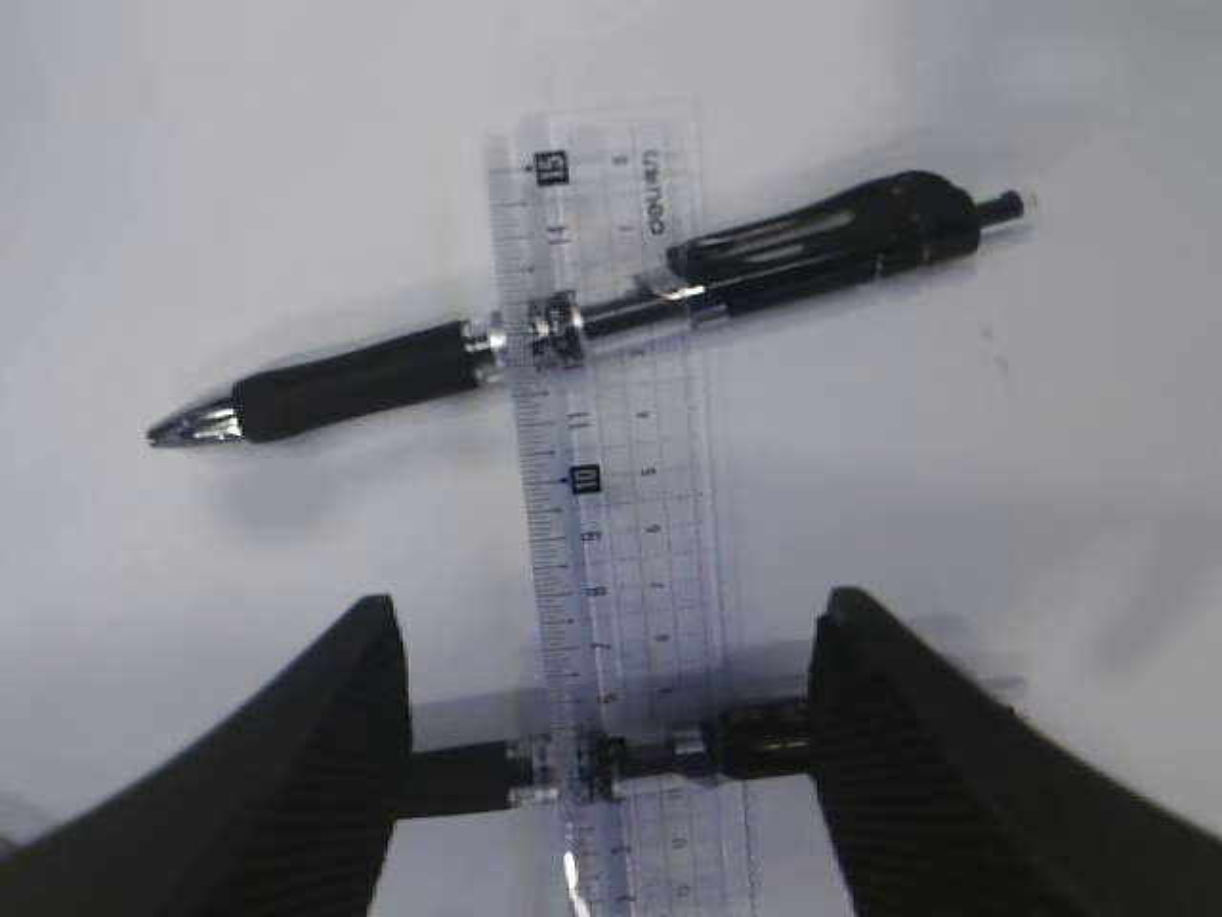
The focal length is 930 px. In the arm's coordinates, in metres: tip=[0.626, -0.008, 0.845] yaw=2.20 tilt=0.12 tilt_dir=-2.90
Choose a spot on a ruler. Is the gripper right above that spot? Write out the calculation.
Ruler: at (596, 191)
Going straight down, the gripper lands at: (588, 484)
Error right in the picture ≈ 0.002 m
Error up in the picture ≈ 0.050 m
Picture right, in the arm's axes = (cos(yaw), sin(yaw)) = (cos(2.20), sin(2.20)) = (-0.589, 0.808)
Picture up, in the arm's axes = (-sin(yaw), cos(yaw)) = (-0.808, -0.589)
Move = error right × picture right + error up × picture up = 0.002 × (-0.589, 0.808) + 0.050 × (-0.808, -0.589) = (-0.042, -0.028) m
Target = tip + move = (0.626, -0.008) + (-0.042, -0.028) = (0.584, -0.036) m
Length of the move = √((-0.042)² + (-0.028)²) = 0.050 m
Lined up (within 0.02 m)? 0.050 ≥ 0.02, so no
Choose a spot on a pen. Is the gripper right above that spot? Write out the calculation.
Pen: at (905, 220)
Going straight down, the gripper lands at: (588, 484)
Error right in the picture ≈ 0.051 m
Error up in the picture ≈ 0.046 m
Picture right, in the arm's axes = (cos(yaw), sin(yaw)) = (cos(2.20), sin(2.20)) = (-0.589, 0.808)
Picture up, in the arm's axes = (-sin(yaw), cos(yaw)) = (-0.808, -0.589)
Move = error right × picture right + error up × picture up = 0.051 × (-0.589, 0.808) + 0.046 × (-0.808, -0.589) = (-0.067, 0.014) m
Target = tip + move = (0.626, -0.008) + (-0.067, 0.014) = (0.559, 0.006) m
Length of the move = √((-0.067)² + 0.014²) = 0.068 m
Lined up (within 0.02 m)? 0.068 ≥ 0.02, so no
